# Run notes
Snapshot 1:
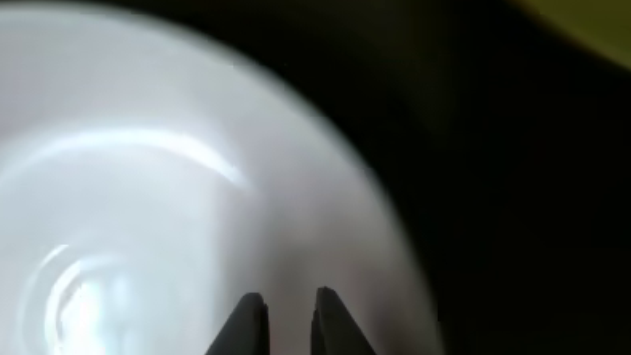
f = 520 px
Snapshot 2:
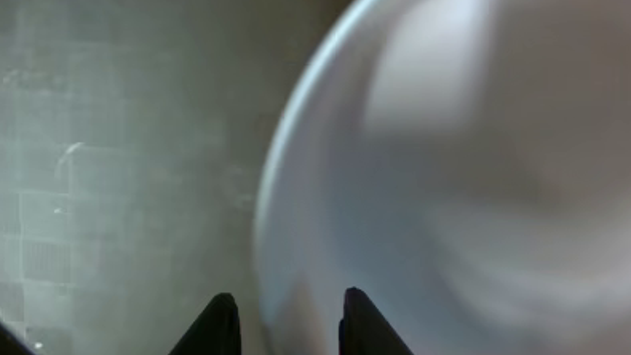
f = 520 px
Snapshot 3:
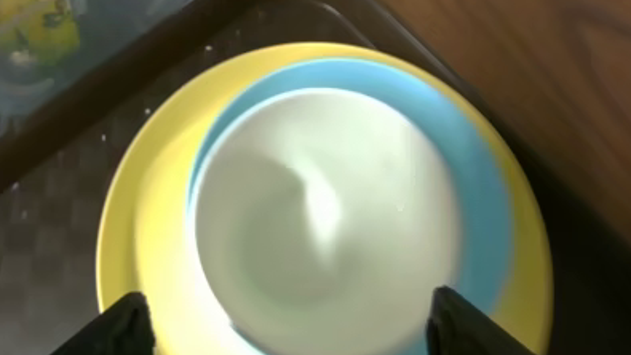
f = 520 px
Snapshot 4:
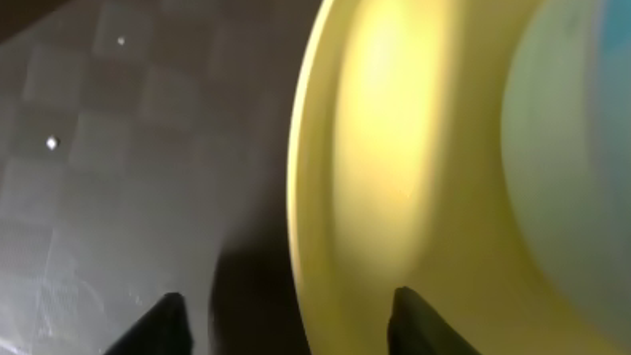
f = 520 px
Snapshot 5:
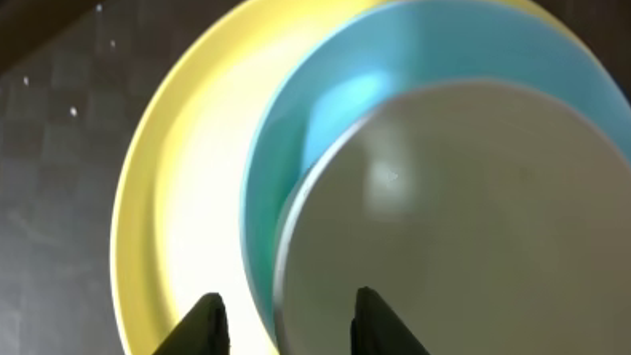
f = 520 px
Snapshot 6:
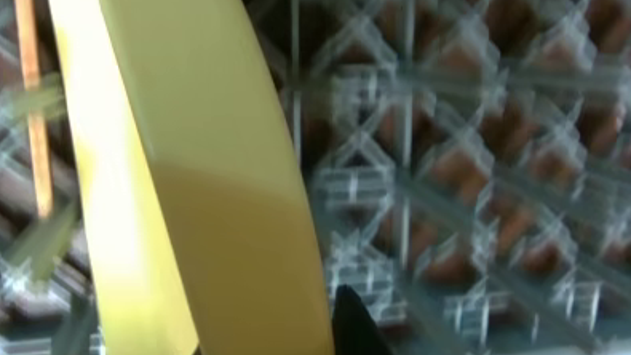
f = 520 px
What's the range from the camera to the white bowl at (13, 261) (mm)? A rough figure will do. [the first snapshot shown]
127 mm.
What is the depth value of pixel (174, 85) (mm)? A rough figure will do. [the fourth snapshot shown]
110 mm.
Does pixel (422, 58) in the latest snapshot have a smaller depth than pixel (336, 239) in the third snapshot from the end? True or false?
False.
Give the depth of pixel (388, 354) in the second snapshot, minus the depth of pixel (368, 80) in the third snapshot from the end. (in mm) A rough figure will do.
-41 mm.
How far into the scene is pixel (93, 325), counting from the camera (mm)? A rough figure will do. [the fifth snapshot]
166 mm.
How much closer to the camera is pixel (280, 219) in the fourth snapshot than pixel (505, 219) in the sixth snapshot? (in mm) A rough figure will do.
173 mm.
